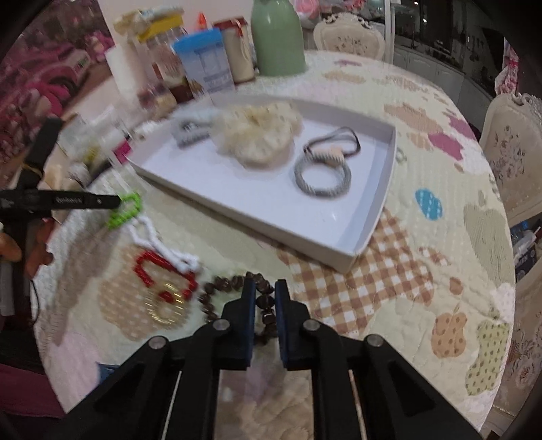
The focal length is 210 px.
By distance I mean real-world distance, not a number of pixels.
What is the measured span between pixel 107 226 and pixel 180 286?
16.7 cm

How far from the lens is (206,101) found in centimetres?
33.6

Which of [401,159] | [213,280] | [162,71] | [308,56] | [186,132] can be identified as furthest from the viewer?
[308,56]

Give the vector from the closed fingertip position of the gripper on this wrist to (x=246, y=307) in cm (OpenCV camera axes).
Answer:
(-0.8, 0.0, -3.4)

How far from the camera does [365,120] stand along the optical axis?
0.739 ft

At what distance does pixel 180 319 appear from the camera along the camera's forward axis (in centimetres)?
15.3

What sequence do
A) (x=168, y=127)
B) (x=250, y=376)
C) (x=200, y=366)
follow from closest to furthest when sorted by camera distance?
(x=200, y=366)
(x=250, y=376)
(x=168, y=127)

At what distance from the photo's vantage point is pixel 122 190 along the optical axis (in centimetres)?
27.3

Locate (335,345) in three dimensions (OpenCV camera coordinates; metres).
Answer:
(0.027, 0.042, 0.065)

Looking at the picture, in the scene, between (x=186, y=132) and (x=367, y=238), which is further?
(x=186, y=132)

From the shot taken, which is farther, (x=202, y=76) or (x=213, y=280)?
(x=202, y=76)

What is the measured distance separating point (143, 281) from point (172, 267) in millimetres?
37

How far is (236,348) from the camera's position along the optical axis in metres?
0.071

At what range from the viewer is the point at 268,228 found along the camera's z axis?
163mm

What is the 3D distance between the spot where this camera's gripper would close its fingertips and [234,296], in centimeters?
4.2

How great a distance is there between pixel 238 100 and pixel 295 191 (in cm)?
23.7

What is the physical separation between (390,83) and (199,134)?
510 millimetres

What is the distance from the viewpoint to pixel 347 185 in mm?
194

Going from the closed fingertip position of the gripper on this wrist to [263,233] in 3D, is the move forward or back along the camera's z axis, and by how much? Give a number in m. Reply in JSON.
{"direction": "forward", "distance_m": 0.048}

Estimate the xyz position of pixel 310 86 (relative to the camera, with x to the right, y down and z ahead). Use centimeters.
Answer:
(10.7, -31.9, 36.4)

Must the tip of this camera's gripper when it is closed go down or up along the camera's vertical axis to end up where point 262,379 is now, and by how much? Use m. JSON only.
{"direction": "down", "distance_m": 0.072}

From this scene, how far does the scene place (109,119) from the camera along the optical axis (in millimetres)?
243

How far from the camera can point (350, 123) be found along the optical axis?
0.793 ft

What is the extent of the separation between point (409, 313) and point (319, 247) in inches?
3.83

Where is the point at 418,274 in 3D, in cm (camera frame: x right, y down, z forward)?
(13.8, 3.8, 14.1)

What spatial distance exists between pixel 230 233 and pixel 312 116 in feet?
0.708

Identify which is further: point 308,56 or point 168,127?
point 308,56
